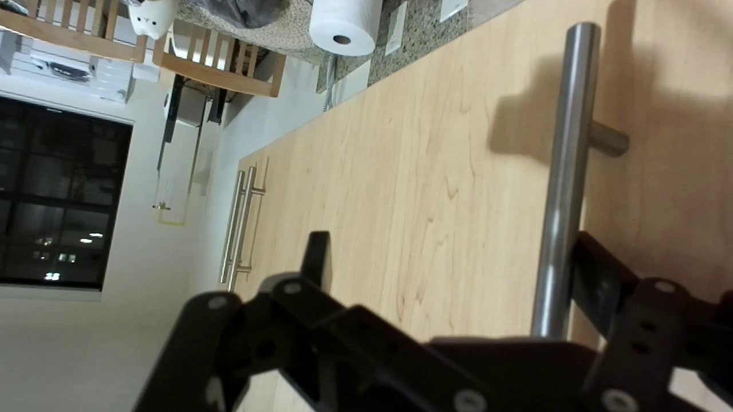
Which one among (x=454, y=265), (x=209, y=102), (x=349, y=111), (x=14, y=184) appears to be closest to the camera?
(x=454, y=265)

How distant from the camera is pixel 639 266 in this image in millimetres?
151

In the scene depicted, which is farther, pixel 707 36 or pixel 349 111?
pixel 349 111

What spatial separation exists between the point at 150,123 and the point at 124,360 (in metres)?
2.360

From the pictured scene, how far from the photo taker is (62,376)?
3.968 m

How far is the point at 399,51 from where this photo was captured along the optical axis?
101.4 centimetres

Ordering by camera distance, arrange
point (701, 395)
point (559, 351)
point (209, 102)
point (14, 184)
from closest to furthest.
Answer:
point (559, 351) → point (701, 395) → point (209, 102) → point (14, 184)

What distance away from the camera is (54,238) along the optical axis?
164.31 inches

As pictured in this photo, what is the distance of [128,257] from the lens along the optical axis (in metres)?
4.167

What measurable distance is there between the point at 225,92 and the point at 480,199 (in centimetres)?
311.1

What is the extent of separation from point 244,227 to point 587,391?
0.715 metres

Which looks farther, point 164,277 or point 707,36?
point 164,277

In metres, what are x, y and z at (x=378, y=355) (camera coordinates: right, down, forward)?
(0.002, 0.029, 0.082)

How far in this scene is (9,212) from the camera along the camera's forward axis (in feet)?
13.408

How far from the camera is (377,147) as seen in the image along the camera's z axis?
1.161 ft

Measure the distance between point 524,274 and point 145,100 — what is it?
4793 mm

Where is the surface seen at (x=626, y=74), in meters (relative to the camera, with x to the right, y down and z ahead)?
(0.103, -0.053, 0.169)

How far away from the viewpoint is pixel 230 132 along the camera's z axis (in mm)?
3557

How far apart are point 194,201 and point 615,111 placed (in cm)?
445.6

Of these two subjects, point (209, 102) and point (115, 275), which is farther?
point (115, 275)

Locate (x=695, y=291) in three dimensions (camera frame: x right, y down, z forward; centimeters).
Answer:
(10.4, 2.7, 13.5)

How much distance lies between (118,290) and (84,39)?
3339 mm

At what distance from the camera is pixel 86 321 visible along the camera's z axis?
411.0 centimetres
